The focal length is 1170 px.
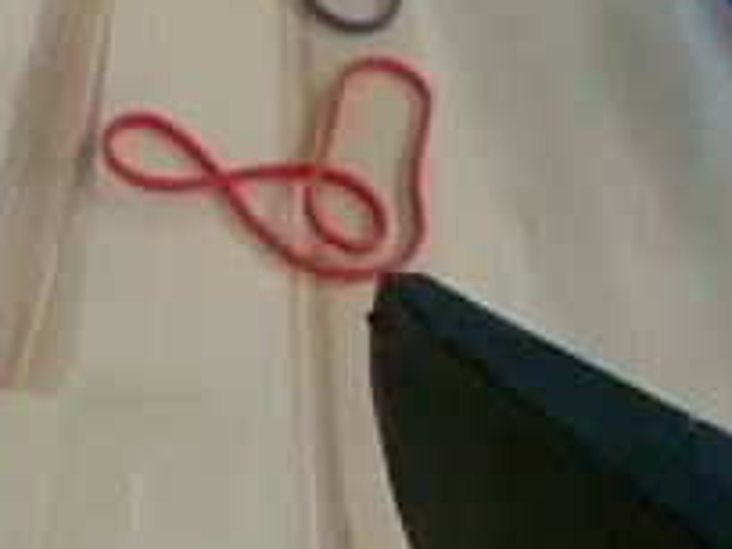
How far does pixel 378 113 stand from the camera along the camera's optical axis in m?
0.316

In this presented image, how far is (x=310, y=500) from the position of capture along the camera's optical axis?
0.253 m

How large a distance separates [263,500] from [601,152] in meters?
0.138

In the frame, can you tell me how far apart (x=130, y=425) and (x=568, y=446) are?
0.593 ft

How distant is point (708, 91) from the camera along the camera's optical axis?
1.154 ft

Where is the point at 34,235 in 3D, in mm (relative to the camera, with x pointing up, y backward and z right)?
(9, -266, -77)

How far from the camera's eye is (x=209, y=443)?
25.3 cm

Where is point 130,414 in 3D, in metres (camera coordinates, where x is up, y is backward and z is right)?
(-0.030, -0.250, -0.050)

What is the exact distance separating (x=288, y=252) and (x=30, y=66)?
84 millimetres

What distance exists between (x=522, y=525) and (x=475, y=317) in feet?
0.065

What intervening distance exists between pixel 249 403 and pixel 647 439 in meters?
0.184

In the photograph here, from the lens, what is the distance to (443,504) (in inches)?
3.84

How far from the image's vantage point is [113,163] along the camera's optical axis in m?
0.282

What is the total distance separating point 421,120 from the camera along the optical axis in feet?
1.038

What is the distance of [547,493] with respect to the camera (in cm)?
8.3

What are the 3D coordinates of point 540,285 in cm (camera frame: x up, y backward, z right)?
(-0.2, -29.9, 3.9)

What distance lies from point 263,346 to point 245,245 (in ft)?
0.087

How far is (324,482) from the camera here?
0.255 metres

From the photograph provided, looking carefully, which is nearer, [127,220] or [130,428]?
[130,428]
